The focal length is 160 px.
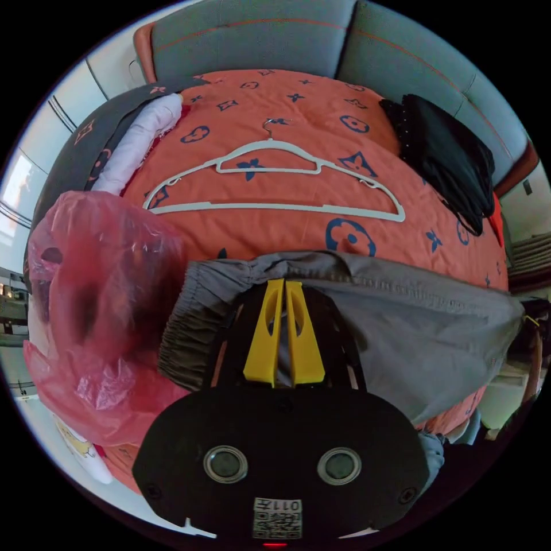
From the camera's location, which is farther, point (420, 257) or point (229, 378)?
point (420, 257)

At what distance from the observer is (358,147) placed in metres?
0.245

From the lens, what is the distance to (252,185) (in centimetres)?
22.7

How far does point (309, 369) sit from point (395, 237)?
10.41 inches

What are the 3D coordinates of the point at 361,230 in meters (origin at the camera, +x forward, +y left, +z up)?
(0.218, -0.127, 0.076)

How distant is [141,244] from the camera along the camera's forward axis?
0.138 metres

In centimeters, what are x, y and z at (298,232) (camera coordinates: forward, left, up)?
(21.7, -2.8, 6.7)

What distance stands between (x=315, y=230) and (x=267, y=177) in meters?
0.118

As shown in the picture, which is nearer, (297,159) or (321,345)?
(321,345)

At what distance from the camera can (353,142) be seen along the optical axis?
0.810 feet

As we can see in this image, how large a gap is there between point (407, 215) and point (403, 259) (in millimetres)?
93

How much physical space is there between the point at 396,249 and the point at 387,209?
0.072m

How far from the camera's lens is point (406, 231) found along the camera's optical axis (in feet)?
0.740

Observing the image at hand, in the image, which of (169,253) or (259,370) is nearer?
(259,370)

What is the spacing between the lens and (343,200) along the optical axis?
226mm

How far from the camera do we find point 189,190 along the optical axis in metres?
0.230

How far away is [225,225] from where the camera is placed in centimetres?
22.0

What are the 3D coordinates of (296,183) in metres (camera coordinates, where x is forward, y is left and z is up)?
(0.228, -0.029, 0.153)

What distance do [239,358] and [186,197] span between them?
0.274 metres

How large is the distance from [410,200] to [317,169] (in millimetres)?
203

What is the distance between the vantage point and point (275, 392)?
0.165ft
